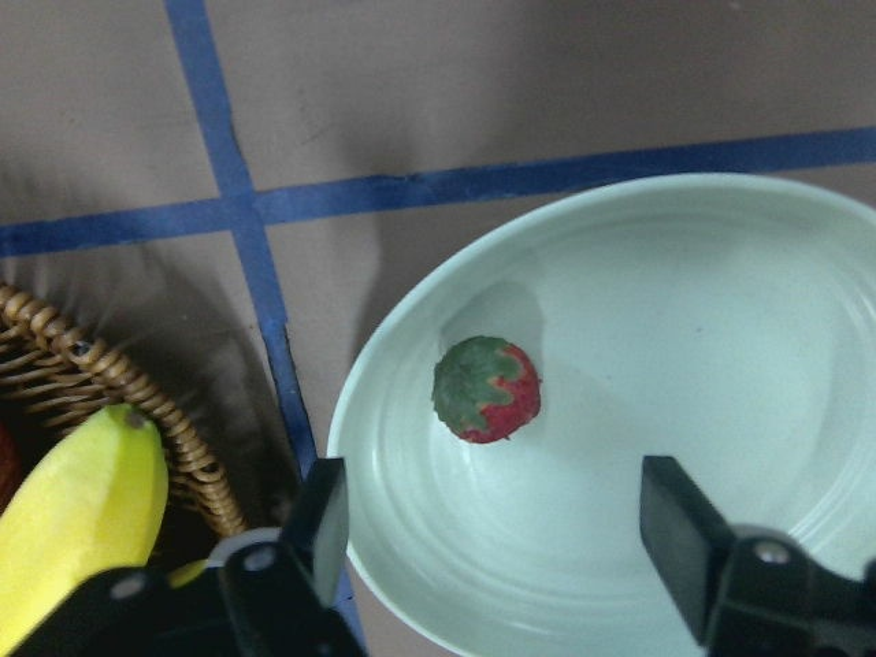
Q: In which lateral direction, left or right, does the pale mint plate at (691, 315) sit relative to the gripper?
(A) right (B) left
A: A
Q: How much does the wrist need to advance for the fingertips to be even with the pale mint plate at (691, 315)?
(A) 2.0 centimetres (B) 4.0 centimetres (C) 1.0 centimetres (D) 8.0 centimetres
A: B
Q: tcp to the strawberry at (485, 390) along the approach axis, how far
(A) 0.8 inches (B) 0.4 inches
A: A
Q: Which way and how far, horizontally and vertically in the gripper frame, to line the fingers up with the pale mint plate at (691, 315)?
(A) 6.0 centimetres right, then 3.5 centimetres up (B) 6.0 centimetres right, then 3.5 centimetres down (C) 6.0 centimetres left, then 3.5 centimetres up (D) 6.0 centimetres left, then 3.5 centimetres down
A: A
